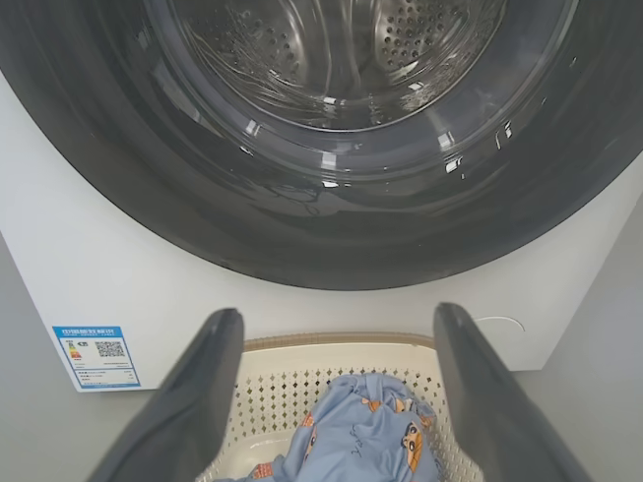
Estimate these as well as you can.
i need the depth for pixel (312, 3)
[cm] It's roughly 37.3 centimetres from the lens.
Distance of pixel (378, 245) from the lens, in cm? Roughly 41.5 centimetres.
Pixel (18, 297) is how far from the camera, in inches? The depth is 27.2 inches.
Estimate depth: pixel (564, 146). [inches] Around 14.5 inches.
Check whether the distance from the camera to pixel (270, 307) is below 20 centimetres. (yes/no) no
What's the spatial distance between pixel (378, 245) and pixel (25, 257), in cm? That's roughly 30.4 centimetres.
